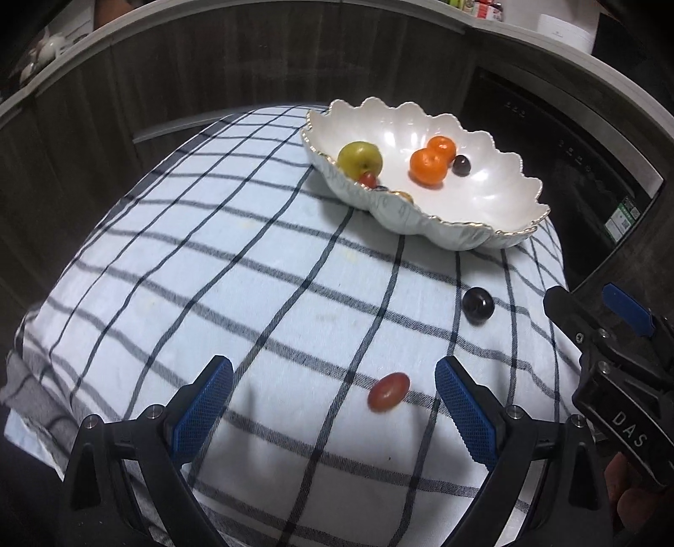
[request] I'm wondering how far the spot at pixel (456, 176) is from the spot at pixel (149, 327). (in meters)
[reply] 0.388
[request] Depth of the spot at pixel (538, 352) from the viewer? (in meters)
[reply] 0.168
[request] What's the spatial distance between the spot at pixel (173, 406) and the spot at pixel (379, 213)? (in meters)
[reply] 0.177
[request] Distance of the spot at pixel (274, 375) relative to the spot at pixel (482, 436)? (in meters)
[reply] 0.124
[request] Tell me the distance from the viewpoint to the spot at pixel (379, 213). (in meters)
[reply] 0.188
